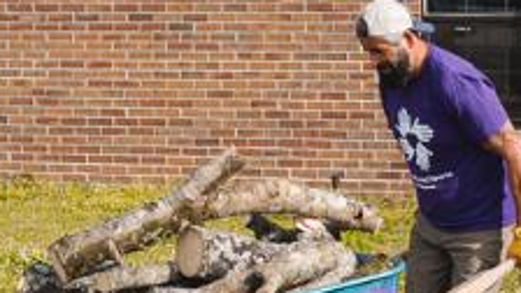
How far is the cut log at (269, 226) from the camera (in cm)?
649.6
